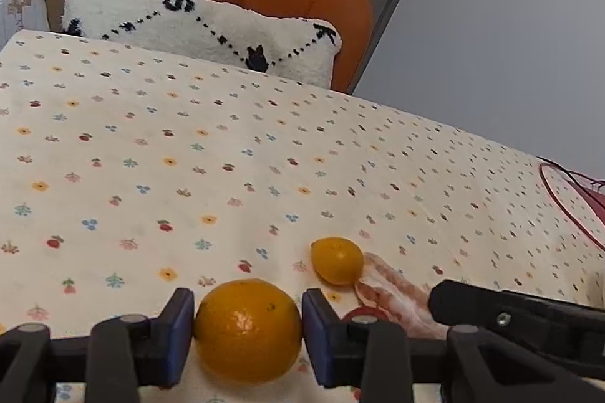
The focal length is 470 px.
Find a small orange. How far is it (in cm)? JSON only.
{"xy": [247, 325], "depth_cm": 13.4}
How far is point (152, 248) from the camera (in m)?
0.211
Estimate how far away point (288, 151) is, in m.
0.331
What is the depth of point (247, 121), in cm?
34.1
